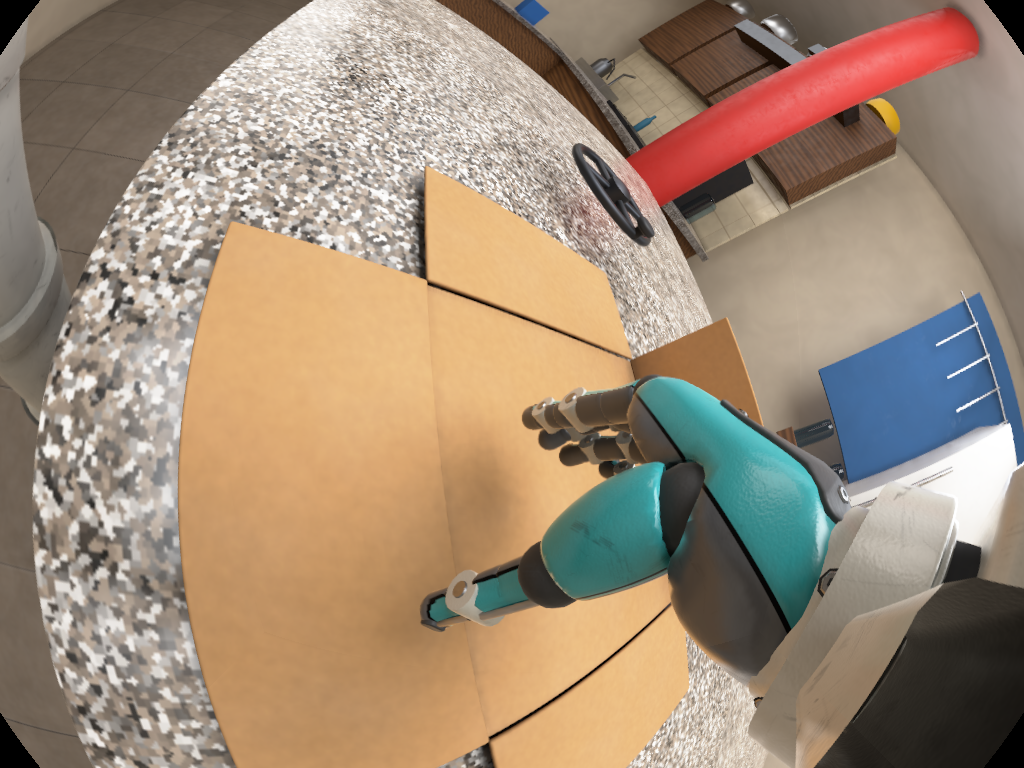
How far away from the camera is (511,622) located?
0.462 ft

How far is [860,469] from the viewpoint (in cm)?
126.4

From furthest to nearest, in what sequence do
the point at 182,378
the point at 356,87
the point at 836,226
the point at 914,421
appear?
the point at 836,226
the point at 914,421
the point at 356,87
the point at 182,378

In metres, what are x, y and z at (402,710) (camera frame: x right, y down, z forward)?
(-0.039, 0.116, 0.089)

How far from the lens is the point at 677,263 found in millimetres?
832

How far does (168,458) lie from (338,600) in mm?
73

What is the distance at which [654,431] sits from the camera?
0.221 feet

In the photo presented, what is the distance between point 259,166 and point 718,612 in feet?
0.750

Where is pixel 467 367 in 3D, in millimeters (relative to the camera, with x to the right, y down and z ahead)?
(-22, -8, 179)

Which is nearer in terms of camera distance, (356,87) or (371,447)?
(371,447)

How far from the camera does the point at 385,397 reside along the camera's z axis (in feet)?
0.449

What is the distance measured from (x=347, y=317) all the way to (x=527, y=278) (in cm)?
14.0

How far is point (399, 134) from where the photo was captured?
0.716 ft

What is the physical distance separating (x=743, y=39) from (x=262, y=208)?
11.857 ft

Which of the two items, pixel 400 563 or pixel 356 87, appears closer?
pixel 400 563

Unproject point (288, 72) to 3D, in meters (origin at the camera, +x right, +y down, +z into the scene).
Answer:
(-0.157, -0.219, 0.156)

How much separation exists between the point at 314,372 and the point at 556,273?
0.684 feet

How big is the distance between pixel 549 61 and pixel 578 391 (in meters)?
3.735

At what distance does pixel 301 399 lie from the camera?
0.367ft

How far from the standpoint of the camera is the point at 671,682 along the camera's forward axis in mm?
206

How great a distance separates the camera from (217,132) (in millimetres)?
114

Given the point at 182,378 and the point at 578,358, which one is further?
the point at 578,358

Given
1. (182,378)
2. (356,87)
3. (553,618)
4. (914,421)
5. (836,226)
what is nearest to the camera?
(182,378)
